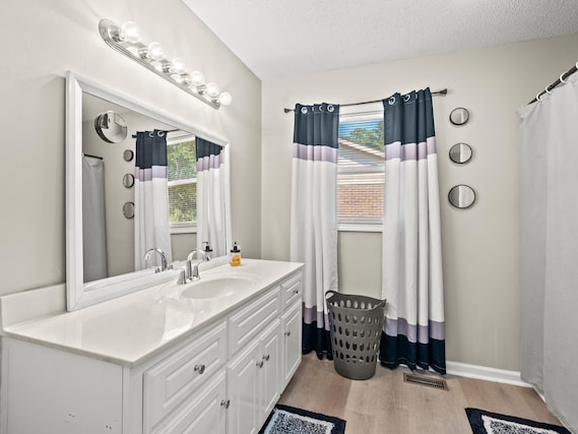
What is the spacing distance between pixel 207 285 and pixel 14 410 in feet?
2.76

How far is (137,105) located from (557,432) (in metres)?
2.80

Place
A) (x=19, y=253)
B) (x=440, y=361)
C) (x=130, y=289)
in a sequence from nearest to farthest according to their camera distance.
(x=19, y=253)
(x=130, y=289)
(x=440, y=361)

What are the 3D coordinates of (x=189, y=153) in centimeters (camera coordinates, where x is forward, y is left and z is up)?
(176, 62, 39)

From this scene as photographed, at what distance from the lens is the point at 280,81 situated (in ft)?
8.60

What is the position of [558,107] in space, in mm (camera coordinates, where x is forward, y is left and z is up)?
(1599, -1545, 629)

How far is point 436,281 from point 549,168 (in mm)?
978

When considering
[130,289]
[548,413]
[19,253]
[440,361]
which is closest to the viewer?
[19,253]

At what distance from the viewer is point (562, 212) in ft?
5.03

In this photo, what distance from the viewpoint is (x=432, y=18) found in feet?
5.93

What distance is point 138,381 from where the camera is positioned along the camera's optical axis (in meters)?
0.78

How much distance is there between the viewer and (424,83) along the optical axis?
2231 mm

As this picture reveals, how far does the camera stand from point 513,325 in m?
2.03

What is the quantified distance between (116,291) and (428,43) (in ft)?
8.33

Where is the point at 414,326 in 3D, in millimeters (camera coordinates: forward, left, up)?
(2143, -965, -841)

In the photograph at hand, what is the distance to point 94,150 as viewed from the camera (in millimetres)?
1200

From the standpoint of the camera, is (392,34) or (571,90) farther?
(392,34)

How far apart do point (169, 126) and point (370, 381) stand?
215cm

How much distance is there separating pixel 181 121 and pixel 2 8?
80 cm

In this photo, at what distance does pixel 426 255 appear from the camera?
2092 mm

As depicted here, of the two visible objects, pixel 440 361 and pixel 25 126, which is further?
pixel 440 361

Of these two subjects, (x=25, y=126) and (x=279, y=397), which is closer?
(x=25, y=126)

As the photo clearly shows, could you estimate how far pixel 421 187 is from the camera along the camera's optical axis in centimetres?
210
